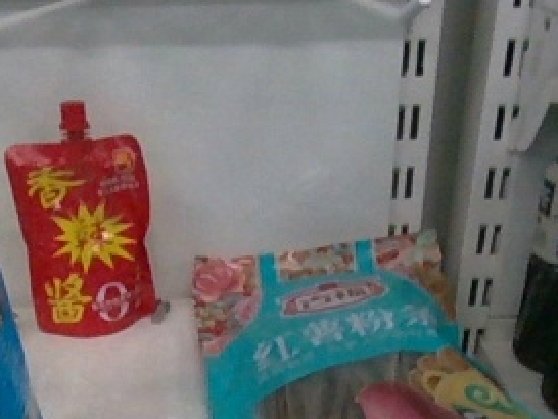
- Please compute the straight-line distance between the red pouch located at 80,219 and the spot at 315,9. Give it in millimetres. Number only.
= 228
- Of the spot at 481,92 and the spot at 101,397, which is a longer way from the camera?
= spot at 481,92
- What's the camera depth reading for the spot at 5,197? Give it in millimetres. Number only.
= 635
- Tell me how far into the scene the red pouch located at 80,219 sits, measured from the camera. Give it in millimetres. Number only.
= 601
- So how far away from us is the spot at 458,103 in this picture? Give it in millimetres. Number only.
= 693
- Measure how far the spot at 5,197 and the spot at 481,92 are from each other. Give it in millimetres. Number only.
= 378
- Where along the depth axis is the spot at 274,156, counting from the camera? Give it in millimetres. Number only.
= 658
- Does the spot at 389,150 sit beyond the 1100 millimeters mark from the camera?
= nope
